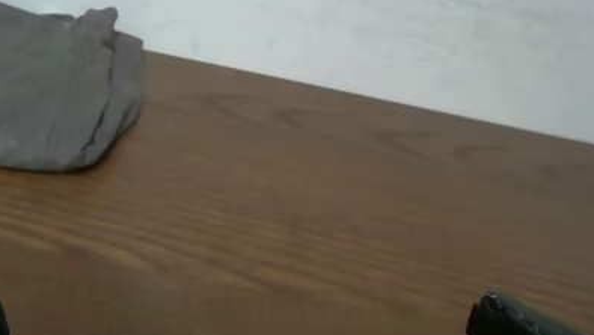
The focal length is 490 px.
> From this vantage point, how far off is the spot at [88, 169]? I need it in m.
0.369 m
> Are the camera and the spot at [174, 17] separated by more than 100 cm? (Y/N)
N
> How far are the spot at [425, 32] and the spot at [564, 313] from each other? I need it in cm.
32.8 cm
